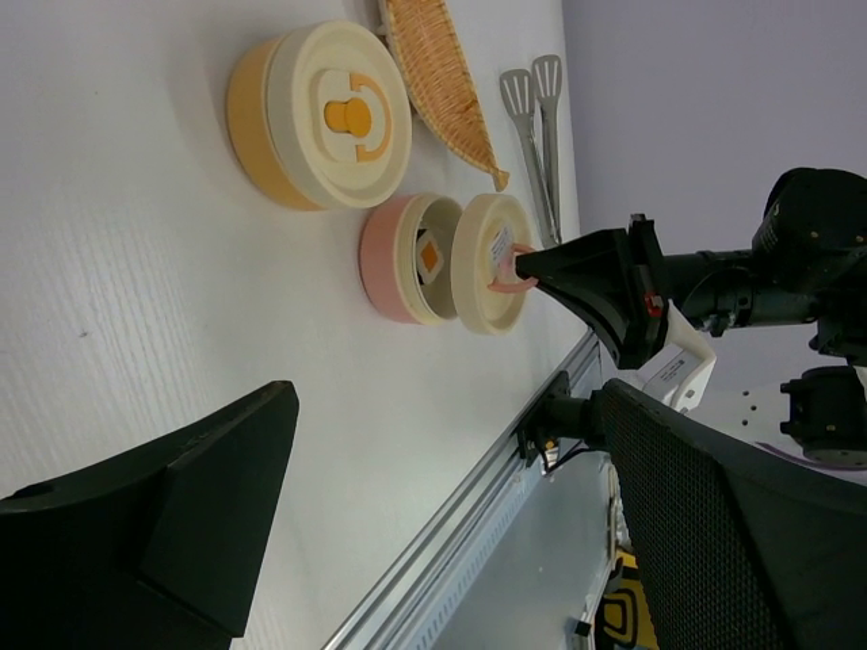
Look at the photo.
[request] If the mustard-yellow box seen at (258, 115) were pushed to the right in the image, would it end up nearer the photo's centre?
[reply] yes
[request] If an object at the centre and the mustard-yellow box seen at (258, 115) were listed from left to right, would the mustard-yellow box seen at (258, 115) be listed after or before the centre object?
[reply] before
